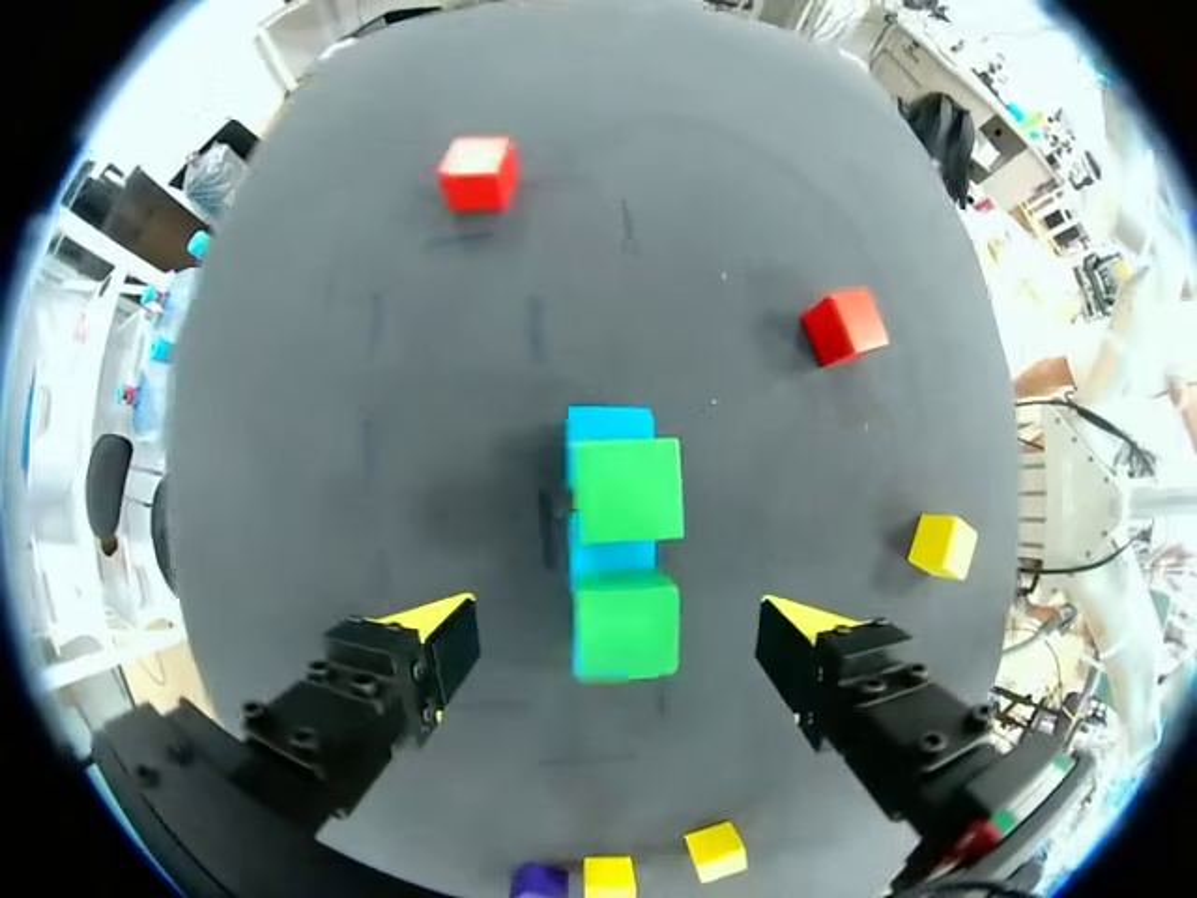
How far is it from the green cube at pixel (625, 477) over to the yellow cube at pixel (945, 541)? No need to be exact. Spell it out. one hundred ninety millimetres
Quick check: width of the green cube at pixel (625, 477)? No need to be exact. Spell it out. thirty millimetres
